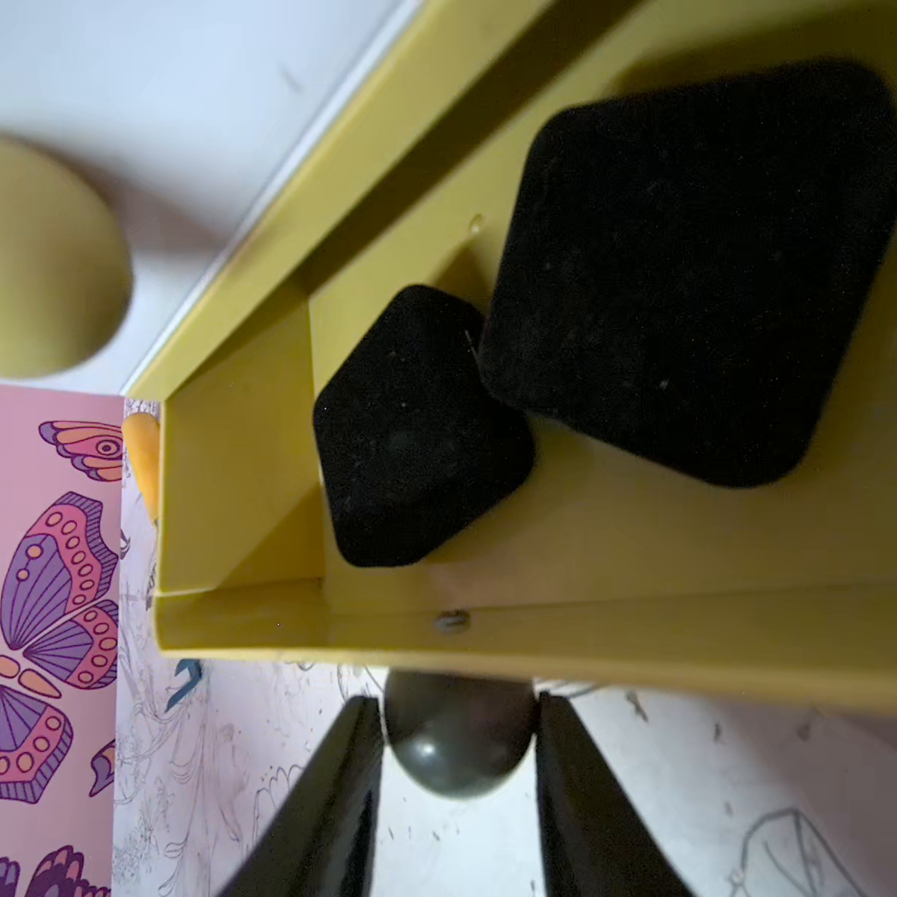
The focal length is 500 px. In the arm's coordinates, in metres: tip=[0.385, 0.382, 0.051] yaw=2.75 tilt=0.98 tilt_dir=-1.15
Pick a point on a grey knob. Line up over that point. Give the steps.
Grey knob: pixel (457, 752)
Where the gripper would land: (460, 727)
Error right in the image ≈ 0.007 m
Error up in the image ≈ 0.001 m
Image right, in the arm's axes = (cos(yaw), sin(yaw)) = (cos(2.75), sin(2.75)) = (-0.924, 0.382)
Image up, in the arm's axes = (-sin(yaw), cos(yaw)) = (-0.382, -0.924)
Move = error right × image right + error up × image up = 0.007 × (-0.924, 0.382) + 0.001 × (-0.382, -0.924) = (-0.007, 0.002) m
Target = tip + move = (0.385, 0.382) + (-0.007, 0.002) = (0.378, 0.384) m
Length of the move = √((-0.007)² + 0.002²) = 0.007 m
Already lined up (within 0.02 m)? 0.007 < 0.02, so yes
